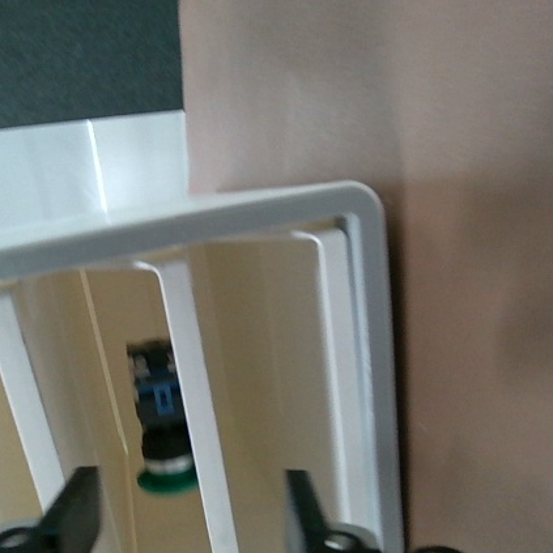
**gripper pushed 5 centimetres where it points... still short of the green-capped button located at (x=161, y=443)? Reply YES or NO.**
YES

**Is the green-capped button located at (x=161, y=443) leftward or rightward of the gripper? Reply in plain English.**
Looks like left.

